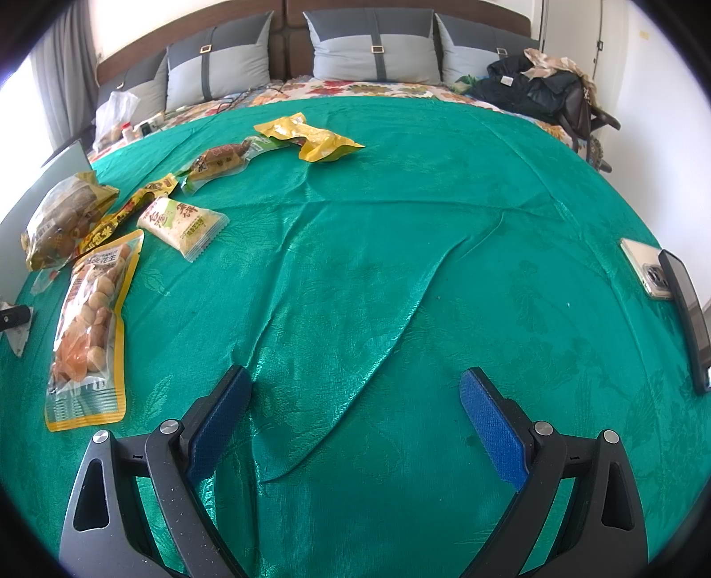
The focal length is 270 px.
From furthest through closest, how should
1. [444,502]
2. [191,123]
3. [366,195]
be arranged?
[191,123], [366,195], [444,502]

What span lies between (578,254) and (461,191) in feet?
0.372

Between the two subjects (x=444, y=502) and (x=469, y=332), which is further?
(x=469, y=332)

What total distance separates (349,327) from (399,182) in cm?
14.0

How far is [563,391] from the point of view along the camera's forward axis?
0.104 m

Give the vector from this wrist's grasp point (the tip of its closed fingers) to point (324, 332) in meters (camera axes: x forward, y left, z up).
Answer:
(0.001, 0.014, 0.019)

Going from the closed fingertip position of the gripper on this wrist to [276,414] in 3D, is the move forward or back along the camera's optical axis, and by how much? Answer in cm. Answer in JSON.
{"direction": "back", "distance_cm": 2.2}

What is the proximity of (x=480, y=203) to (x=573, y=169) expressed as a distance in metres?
0.260

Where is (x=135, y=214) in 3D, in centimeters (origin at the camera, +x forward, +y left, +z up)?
(20.8, 22.3, 8.3)

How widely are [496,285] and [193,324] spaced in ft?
0.572

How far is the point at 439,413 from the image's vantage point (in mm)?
106

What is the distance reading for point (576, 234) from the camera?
178 millimetres

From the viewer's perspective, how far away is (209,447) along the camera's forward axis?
68 mm

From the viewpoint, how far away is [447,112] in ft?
1.212

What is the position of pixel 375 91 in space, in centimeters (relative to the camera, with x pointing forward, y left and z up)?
(75.0, -7.9, 69.8)

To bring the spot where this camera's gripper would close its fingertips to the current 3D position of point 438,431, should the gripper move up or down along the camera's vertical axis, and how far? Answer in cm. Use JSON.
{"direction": "down", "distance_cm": 2.0}

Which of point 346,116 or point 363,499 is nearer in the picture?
point 363,499

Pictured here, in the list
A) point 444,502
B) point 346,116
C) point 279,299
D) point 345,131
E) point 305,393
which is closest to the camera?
point 444,502

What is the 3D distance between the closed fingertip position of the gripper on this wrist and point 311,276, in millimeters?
57

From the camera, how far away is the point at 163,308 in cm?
14.0

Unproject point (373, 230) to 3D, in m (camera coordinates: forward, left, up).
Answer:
(0.174, -0.014, 0.042)

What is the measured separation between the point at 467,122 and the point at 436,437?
0.428 m

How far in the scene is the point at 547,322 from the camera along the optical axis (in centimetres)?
13.0

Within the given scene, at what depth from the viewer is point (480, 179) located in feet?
0.722

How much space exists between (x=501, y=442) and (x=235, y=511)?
0.104 meters

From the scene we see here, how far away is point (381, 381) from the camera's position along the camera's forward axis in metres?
0.116

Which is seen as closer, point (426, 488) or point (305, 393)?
point (426, 488)
